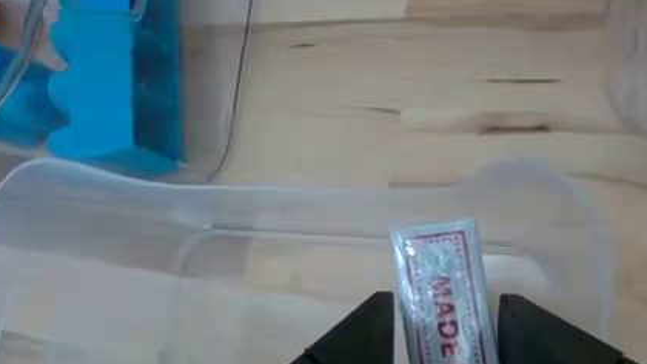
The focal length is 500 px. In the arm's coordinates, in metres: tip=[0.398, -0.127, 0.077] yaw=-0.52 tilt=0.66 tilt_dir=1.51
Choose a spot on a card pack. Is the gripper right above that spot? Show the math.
Card pack: at (445, 352)
Spot straight below the gripper: (448, 312)
Gap right in the image ≈ 0.001 m
Gap up in the image ≈ -0.008 m
Image right, in the arm's axes = (cos(yaw), sin(yaw)) = (cos(-0.52), sin(-0.52)) = (0.868, -0.497)
Image up, in the arm's axes = (-sin(yaw), cos(yaw)) = (0.497, 0.868)
Move = gap right · image right + gap up · image up = 0.001 · (0.868, -0.497) + (-0.008) · (0.497, 0.868) = (-0.003, -0.007) m
Target = tip + move = (0.398, -0.127) + (-0.003, -0.007) = (0.395, -0.134) m
Length of the move = √((-0.003)² + (-0.007)²) = 0.008 m
Lined up (within 0.02 m)? 0.008 < 0.02, so yes
